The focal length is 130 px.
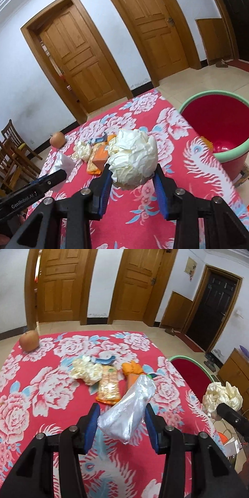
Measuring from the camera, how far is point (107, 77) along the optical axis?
1993 mm

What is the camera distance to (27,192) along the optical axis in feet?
0.330

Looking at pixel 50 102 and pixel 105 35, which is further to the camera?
pixel 50 102

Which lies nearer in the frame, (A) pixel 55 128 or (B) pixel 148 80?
(B) pixel 148 80

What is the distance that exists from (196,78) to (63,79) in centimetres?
216.9

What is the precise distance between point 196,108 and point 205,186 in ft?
0.940

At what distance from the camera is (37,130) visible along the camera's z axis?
6.571ft

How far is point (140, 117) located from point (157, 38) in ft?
6.607

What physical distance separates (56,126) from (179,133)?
219.8 cm

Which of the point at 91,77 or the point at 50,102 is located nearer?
the point at 50,102

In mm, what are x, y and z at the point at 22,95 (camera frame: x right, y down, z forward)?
(-1700, -509, 1652)

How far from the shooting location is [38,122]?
6.368 feet

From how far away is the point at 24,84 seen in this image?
157.9 cm

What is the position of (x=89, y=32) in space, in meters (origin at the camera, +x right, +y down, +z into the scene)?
(-0.551, -1.398, 1.564)

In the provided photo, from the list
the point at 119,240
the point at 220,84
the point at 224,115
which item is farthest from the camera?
the point at 220,84

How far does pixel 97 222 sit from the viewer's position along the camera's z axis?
18.5 cm

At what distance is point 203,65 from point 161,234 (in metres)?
2.499

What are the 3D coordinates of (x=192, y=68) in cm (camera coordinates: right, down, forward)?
(122.5, -106.7, 201.7)

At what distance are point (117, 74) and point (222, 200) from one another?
1913 mm

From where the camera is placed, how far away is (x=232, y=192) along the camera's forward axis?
12.1 centimetres

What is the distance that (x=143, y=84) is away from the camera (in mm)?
1924

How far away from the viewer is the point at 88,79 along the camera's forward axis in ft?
6.647

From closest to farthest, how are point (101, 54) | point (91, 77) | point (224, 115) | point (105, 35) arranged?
point (224, 115)
point (105, 35)
point (101, 54)
point (91, 77)
